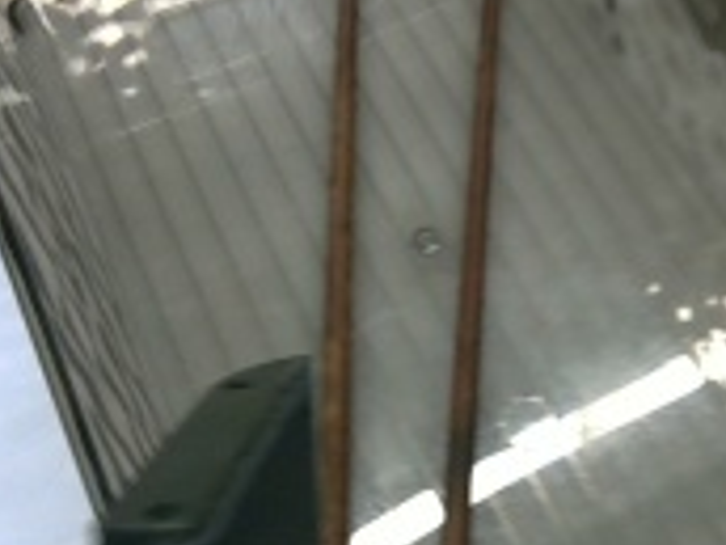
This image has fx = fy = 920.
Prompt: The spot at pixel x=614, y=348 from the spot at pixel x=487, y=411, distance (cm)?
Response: 3.5 centimetres or so.

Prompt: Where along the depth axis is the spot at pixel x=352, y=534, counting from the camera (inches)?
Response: The spot at pixel x=352, y=534 sits about 8.0 inches away.

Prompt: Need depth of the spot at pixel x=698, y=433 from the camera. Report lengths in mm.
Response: The spot at pixel x=698, y=433 sits about 204 millimetres away.

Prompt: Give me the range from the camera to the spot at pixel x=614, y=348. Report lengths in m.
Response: Its depth is about 0.216 metres.

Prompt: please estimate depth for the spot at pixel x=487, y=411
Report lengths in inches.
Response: Close to 8.4 inches.

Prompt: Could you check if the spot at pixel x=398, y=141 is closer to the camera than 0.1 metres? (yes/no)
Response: no

